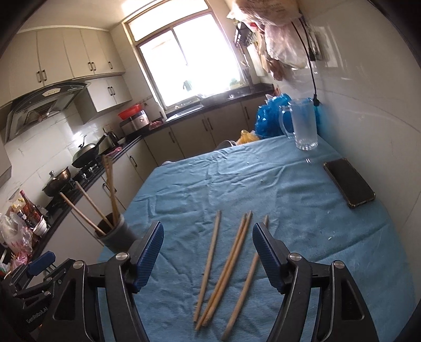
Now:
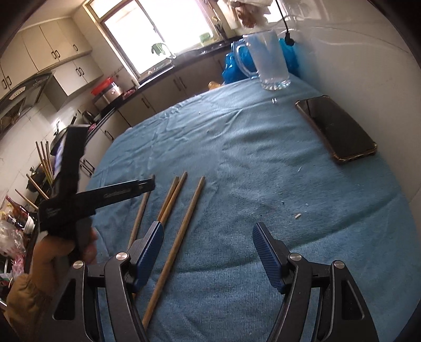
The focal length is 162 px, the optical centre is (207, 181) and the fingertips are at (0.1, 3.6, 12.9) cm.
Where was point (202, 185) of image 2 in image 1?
[267, 221]
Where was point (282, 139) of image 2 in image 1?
[316, 192]
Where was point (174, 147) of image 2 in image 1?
[233, 190]
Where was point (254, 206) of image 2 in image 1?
[304, 234]
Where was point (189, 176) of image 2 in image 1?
[254, 214]
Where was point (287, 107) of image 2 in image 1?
[318, 167]
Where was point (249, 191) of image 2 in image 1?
[300, 225]
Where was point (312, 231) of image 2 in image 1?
[338, 246]
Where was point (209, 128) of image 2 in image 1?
[261, 178]
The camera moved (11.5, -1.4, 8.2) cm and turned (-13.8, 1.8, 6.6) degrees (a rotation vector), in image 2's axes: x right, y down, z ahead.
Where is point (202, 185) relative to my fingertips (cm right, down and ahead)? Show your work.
Match in image 1: (267, 221)
Lens distortion: too large to triangulate
Estimated depth ~ 21.9 cm
Right of the camera = (x - centre x) * depth / focal length = (202 - 207) * 21.9 / 162 = -0.7 cm
Down from the camera = (y - centre y) * depth / focal length = (185 - 181) * 21.9 / 162 = 0.5 cm
From the fingertips = (right, down, depth) - fingertips = (-0.7, 0.5, 21.9) - (0.1, 3.6, 12.9) = (-0.8, -3.1, 9.0) cm
Is that point where the fingertips would close? no
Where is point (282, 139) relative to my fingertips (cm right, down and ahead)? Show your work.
Match in image 1: (316, 192)
Lens distortion: too large to triangulate
Estimated depth ~ 21.1 cm
Right of the camera ~ 11.0 cm
Down from the camera ~ -6.2 cm
From the fingertips = (right, down, depth) - fingertips = (11.0, -6.2, 21.1) - (0.1, 3.6, 12.9) = (10.9, -9.8, 8.2) cm
Is that point where the fingertips would close? no
